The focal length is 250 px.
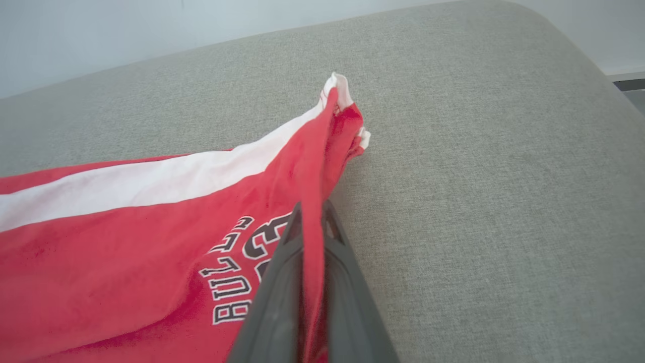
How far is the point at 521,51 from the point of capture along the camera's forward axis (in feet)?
0.763

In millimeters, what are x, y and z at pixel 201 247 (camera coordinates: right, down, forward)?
(-84, 33, 171)

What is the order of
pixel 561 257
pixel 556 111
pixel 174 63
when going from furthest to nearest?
pixel 174 63
pixel 556 111
pixel 561 257

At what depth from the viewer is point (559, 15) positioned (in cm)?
41.8

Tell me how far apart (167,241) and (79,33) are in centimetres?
50.8

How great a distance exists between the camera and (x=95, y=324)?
0.157 metres

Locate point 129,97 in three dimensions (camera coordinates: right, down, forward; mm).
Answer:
(-234, -124, 291)

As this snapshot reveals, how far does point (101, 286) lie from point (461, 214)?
250 millimetres

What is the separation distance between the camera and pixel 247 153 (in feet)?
0.653

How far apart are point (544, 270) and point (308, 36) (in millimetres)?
326

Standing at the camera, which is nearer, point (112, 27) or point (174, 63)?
point (174, 63)

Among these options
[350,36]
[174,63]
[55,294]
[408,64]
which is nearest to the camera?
[55,294]

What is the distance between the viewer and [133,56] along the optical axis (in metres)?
0.451

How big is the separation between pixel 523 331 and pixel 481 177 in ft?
0.318

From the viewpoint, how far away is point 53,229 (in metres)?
0.192

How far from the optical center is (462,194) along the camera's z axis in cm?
16.6

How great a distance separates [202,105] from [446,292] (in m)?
0.273

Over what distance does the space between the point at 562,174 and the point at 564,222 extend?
37mm

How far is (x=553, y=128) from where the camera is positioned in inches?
7.18

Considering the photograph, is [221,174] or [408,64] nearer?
[221,174]

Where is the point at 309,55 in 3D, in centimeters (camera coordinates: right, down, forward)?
(-1.5, -16.1, 27.3)

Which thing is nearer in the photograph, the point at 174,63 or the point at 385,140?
the point at 385,140

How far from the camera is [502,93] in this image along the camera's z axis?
0.674 ft
